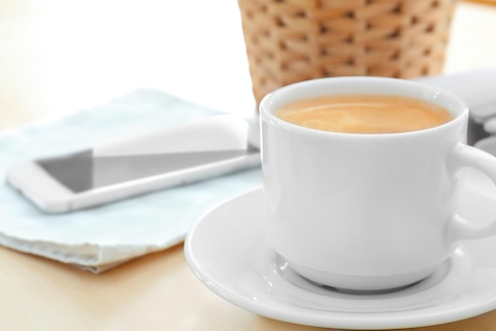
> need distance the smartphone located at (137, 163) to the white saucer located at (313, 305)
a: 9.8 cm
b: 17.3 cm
b
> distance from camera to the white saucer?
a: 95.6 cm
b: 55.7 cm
b
